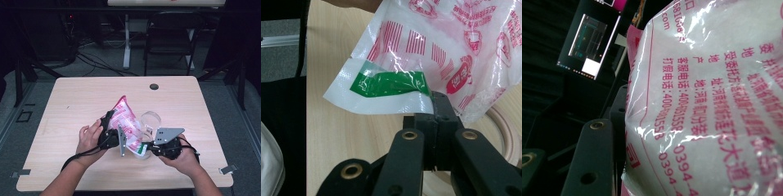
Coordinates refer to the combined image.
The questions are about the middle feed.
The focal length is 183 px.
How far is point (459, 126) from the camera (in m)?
0.086
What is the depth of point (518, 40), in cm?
12.2
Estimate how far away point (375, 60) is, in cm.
11.3
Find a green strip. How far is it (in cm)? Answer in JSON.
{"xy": [393, 83], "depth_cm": 10.6}
